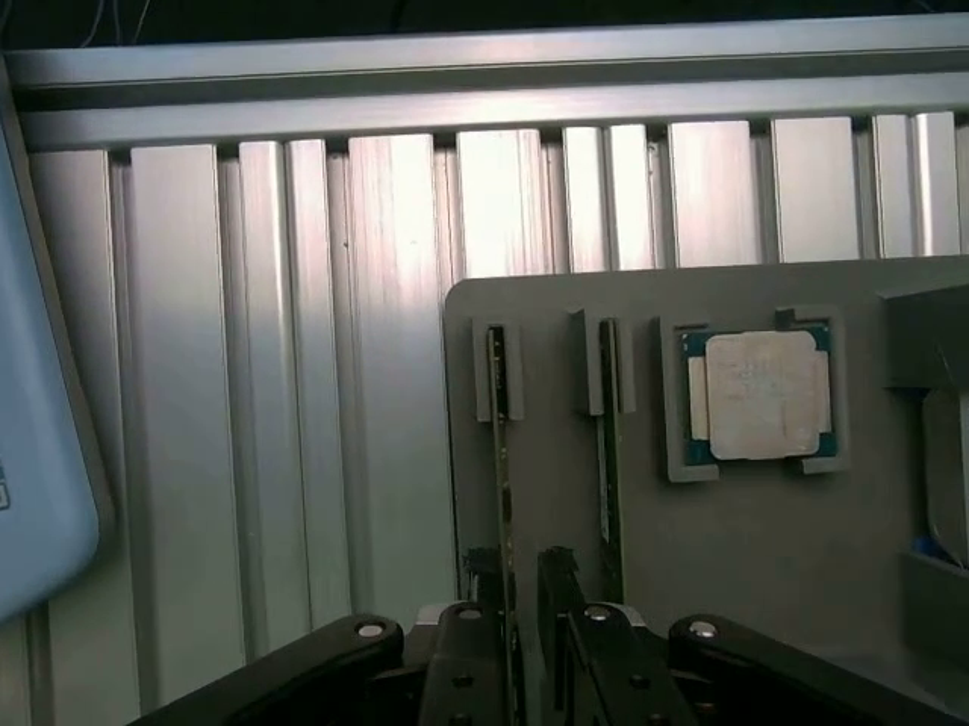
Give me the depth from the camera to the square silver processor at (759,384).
about 7.9 in
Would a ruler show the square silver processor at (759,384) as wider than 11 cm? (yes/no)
no
